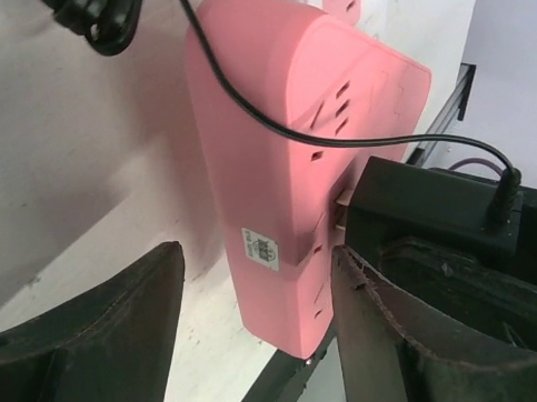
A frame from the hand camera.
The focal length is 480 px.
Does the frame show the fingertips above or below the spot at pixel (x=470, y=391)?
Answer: above
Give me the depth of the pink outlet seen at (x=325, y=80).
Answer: 12.4 cm
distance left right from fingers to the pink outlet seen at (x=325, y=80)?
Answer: right by 1.9 cm
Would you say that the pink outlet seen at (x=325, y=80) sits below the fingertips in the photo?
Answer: no
